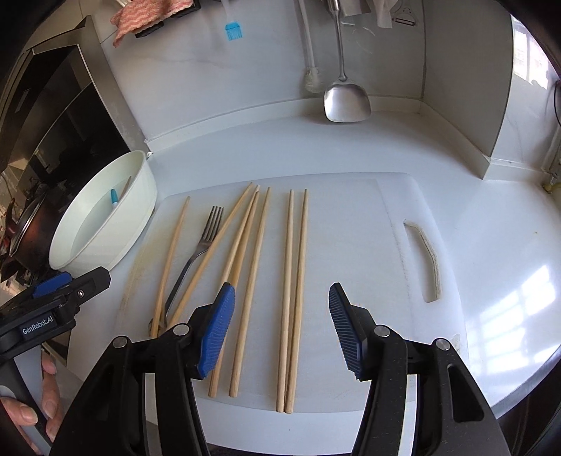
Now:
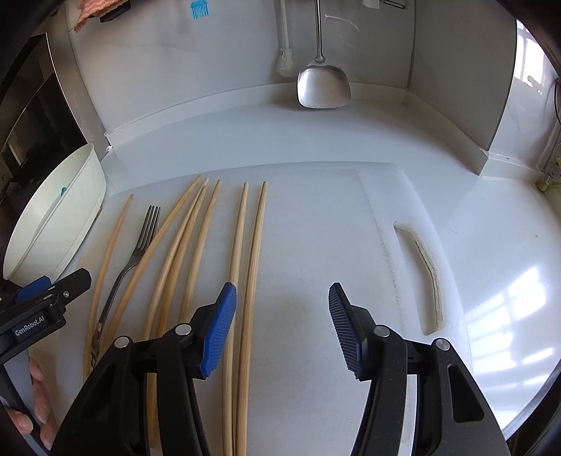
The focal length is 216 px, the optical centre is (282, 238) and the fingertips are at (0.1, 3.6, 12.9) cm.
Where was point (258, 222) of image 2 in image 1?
[304, 221]
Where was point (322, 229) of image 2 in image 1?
[350, 226]
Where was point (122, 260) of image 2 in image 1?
[188, 249]
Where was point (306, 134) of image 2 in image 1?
[334, 147]
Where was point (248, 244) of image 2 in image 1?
[297, 240]
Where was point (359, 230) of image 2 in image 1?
[378, 227]
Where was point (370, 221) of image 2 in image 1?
[386, 219]
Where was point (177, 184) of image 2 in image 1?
[231, 189]
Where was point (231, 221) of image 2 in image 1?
[283, 220]
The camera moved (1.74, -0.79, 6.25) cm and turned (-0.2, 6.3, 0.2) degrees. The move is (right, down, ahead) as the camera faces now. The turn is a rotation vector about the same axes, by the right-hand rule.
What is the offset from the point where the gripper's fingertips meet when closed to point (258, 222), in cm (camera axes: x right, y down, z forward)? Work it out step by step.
Match in image 1: (304, 221)
Lens distortion: small
With the camera's turn undone = (304, 221) rotated by (0.2, -6.3, -0.2) degrees = (280, 220)
Parallax in x = 280 - 258 = 22 px
Pixels from centre = 280 - 282 = -2 px
Depth = (focal length * move right - pixels from centre * move ahead) / parallax = (216 * 1.74 - (-2) * 6.25) / 22 = (375.84 - (-12.5)) / 22 = 388.34 / 22 = 17.7 cm
Right of the camera = (x - centre x) * depth / focal length = (258 - 282) * 17.7 / 216 = -2.0 cm
Down from the camera = (y - centre y) * depth / focal length = (222 - 238) * 17.7 / 216 = -1.3 cm
From the fingertips = (right, down, depth) - fingertips = (-2.0, -1.3, 17.7) - (0.1, 3.6, 12.9) = (-2.1, -4.9, 4.8) cm
If I closed now, would that point be between the fingertips? no
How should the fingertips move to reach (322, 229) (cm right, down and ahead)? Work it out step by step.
Match in image 1: (350, 226)
Lens distortion: small
With the camera's turn undone = (350, 226) rotated by (0.2, -6.3, -0.2) degrees = (325, 225)
Parallax in y = 225 - 229 = -4 px, too small to triangulate
Depth: about 17.1 cm
Right of the camera = (x - centre x) * depth / focal length = (322 - 282) * 17.1 / 216 = 3.2 cm
Down from the camera = (y - centre y) * depth / focal length = (229 - 238) * 17.1 / 216 = -0.7 cm
From the fingertips = (right, down, depth) - fingertips = (3.2, -0.7, 17.1) - (0.1, 3.6, 12.9) = (3.1, -4.3, 4.2) cm
If I closed now, would that point be between the fingertips? no
